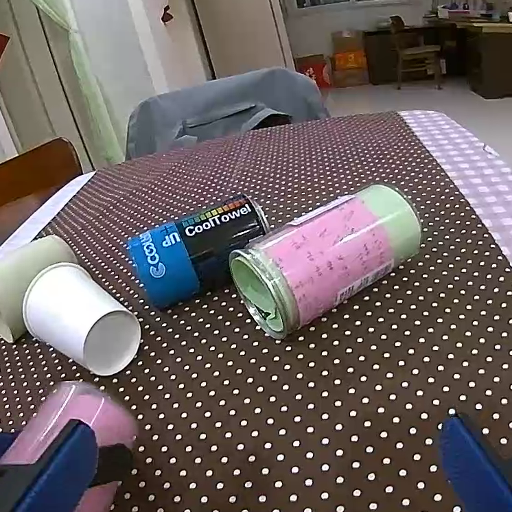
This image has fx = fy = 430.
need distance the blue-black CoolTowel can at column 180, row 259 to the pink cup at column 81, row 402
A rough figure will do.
16 cm
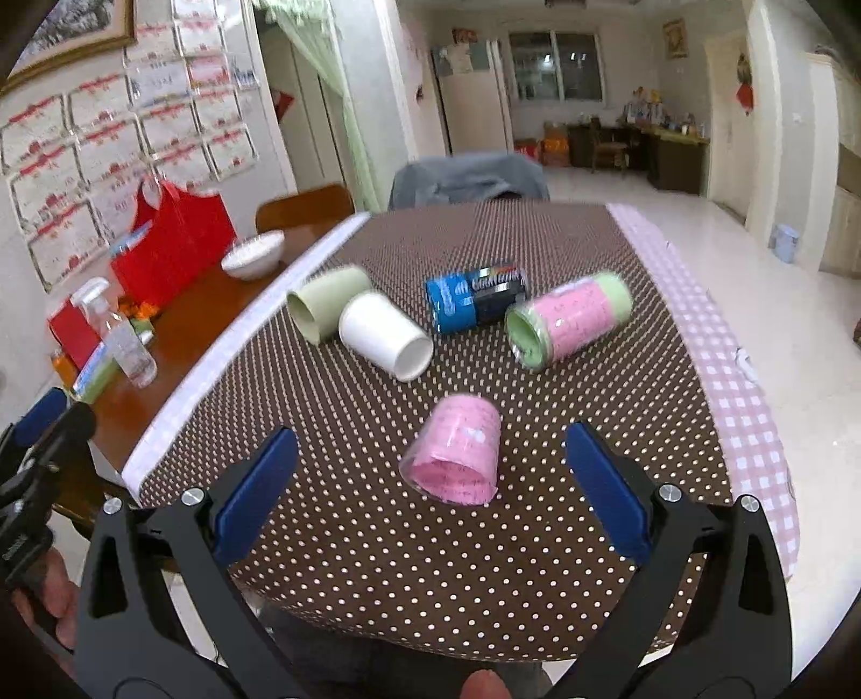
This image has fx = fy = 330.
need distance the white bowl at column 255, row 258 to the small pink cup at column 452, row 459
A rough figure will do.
62 cm
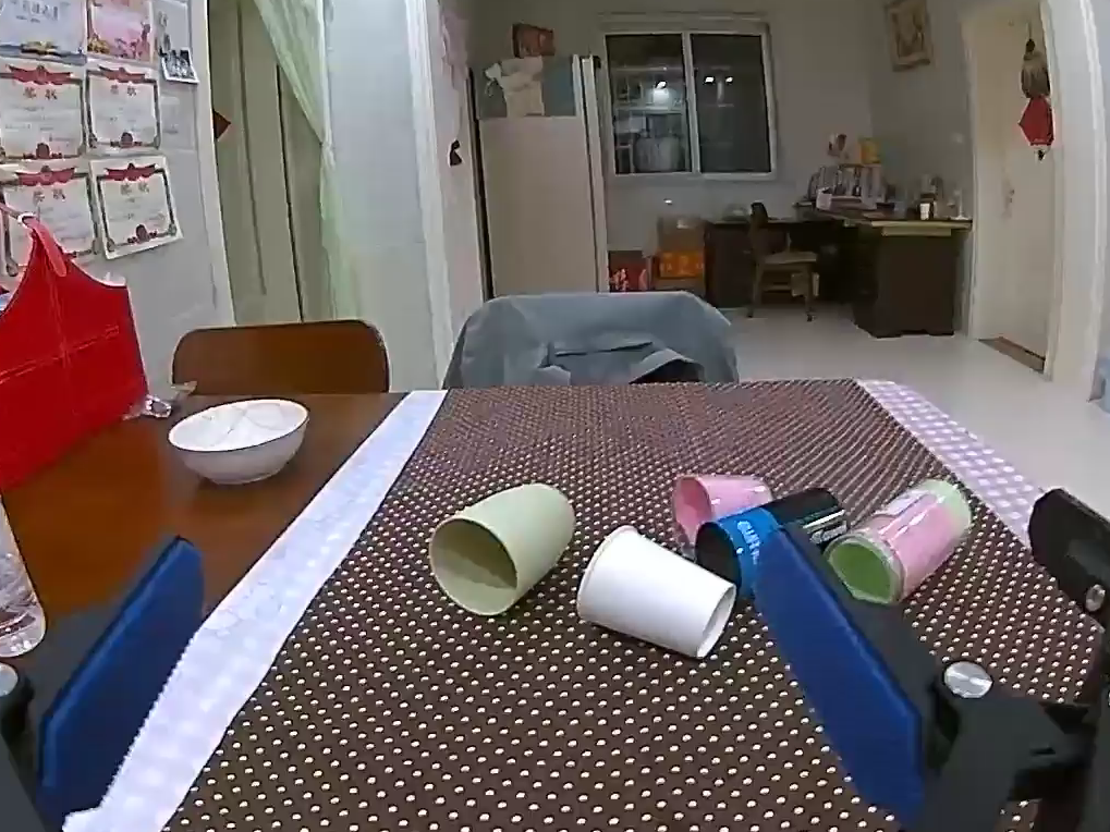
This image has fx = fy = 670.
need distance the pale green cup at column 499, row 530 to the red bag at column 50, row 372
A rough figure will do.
70 cm
